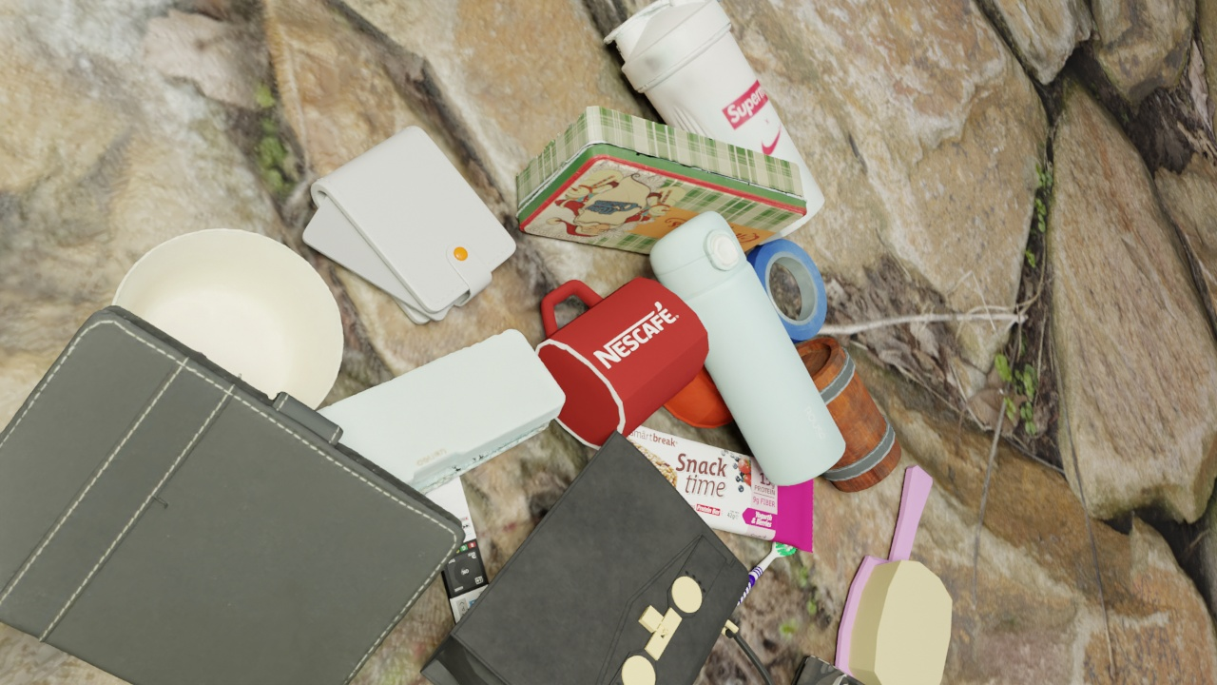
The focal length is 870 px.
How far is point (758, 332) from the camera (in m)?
0.61
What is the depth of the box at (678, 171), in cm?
66.0
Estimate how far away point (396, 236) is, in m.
0.55
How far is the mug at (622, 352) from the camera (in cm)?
62.1
